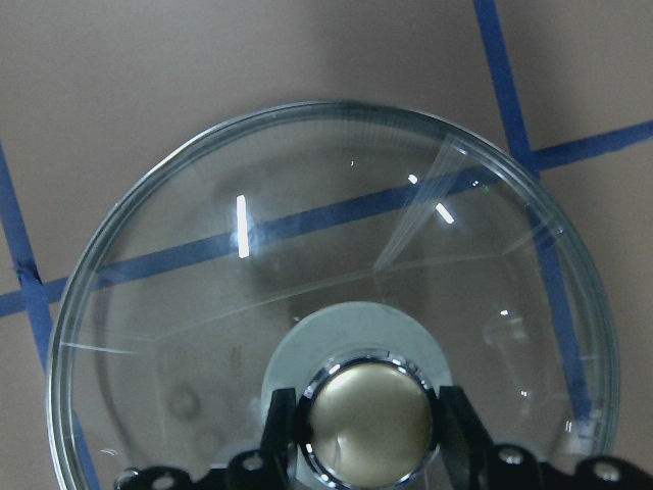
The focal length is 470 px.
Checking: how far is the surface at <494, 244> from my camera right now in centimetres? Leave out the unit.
22.4
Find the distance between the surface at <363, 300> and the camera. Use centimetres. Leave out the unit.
22.3
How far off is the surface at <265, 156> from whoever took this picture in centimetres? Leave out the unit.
21.8
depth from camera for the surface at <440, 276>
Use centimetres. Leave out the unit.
22.5
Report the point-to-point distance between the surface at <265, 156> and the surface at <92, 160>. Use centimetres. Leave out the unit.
7.9
